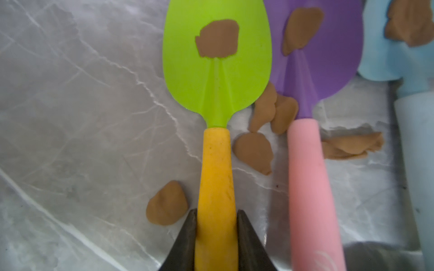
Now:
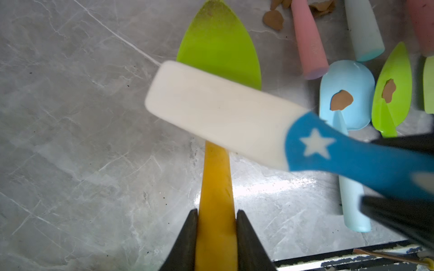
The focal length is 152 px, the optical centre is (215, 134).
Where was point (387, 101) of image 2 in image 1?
out of view
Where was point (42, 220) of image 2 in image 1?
out of view
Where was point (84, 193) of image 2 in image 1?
out of view
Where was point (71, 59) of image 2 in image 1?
out of view
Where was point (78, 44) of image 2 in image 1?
out of view
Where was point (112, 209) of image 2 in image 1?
out of view
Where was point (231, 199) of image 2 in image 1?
moved
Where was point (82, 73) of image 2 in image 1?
out of view
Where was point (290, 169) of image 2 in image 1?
moved
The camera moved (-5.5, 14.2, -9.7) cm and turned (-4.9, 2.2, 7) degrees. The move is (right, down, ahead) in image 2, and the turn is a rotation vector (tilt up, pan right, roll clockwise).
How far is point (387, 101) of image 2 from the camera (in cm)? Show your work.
Same point in image 1: out of view, so can't triangulate
Depth by eye ≈ 20.6 cm
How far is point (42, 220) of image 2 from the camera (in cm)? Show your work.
Same point in image 1: out of view, so can't triangulate
Depth by eye ≈ 21.5 cm
